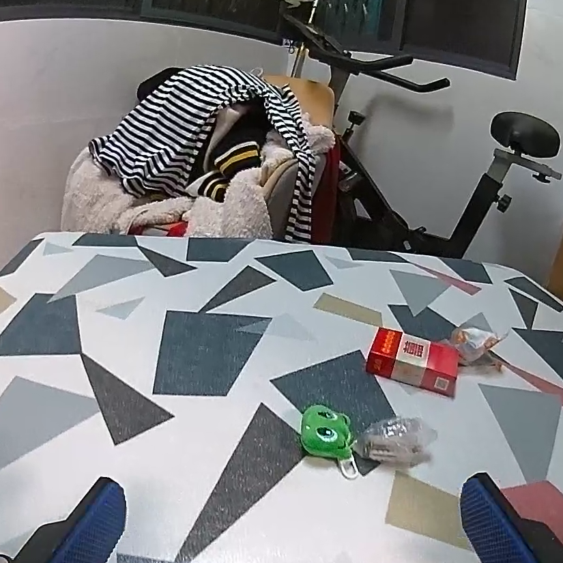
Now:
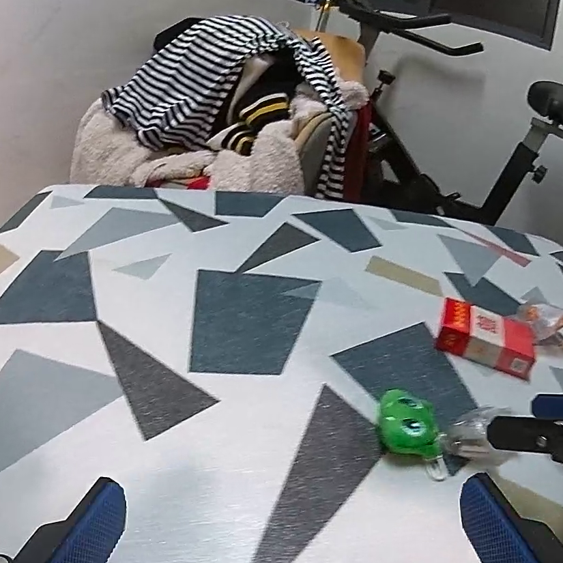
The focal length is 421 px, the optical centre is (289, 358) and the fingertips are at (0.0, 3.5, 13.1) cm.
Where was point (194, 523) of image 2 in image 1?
[146, 507]
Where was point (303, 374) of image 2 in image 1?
[245, 395]
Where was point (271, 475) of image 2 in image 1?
[210, 472]
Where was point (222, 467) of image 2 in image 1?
[171, 466]
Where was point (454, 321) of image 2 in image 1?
[382, 347]
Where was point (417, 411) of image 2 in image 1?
[332, 421]
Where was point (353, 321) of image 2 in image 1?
[295, 351]
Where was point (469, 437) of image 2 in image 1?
[378, 443]
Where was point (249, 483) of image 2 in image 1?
[191, 478]
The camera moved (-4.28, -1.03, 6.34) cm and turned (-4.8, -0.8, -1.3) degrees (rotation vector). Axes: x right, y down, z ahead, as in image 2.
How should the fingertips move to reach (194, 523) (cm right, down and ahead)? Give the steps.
Same point in image 1: (146, 507)
Lens distortion: significant, but it mostly cancels in the depth
Corrected for the turn = (146, 507) rotated by (4.8, 0.8, 1.3) degrees = (153, 465)
Parallax in y = 465 − 523 = -58 px
Pixels from centre = 465 − 358 = 107 px
Depth = (focal length × move down − pixels from centre × move ahead) / parallax = (421 × (-1.03) − 107 × 6.34) / (-58) = (-433.63 − 678.38) / (-58) = -1112.01 / (-58) = 19.2 cm
Right of the camera ≈ -4.7 cm
Down from the camera ≈ 8.1 cm
Offset = (right, down, depth) − fingertips = (-4.7, 8.1, 19.2) − (0.0, 3.5, 13.1) = (-4.7, 4.6, 6.1) cm
Would the fingertips close on that exact spot? no
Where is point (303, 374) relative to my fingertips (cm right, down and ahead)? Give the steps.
Same point in image 1: (245, 395)
Lens distortion: small
Corrected for the turn = (245, 395) rotated by (4.8, 0.8, 1.3) degrees = (251, 359)
Parallax in x = 251 − 303 = -52 px
Pixels from centre = 251 − 289 = -38 px
Depth = (focal length × move right − pixels from centre × move ahead) / parallax = (421 × (-4.28) − (-38) × 6.34) / (-52) = (-1801.88 − (-240.92)) / (-52) = -1560.96 / (-52) = 30.0 cm
Right of the camera = (x − centre x) × depth / focal length = (303 − 289) × 30.0 / 421 = 1.0 cm
Down from the camera = (y − centre y) × depth / focal length = (374 − 358) × 30.0 / 421 = 1.1 cm
Offset = (right, down, depth) − fingertips = (1.0, 1.1, 30.0) − (0.0, 3.5, 13.1) = (1.0, -2.4, 16.9) cm
Would the fingertips close on that exact spot? no
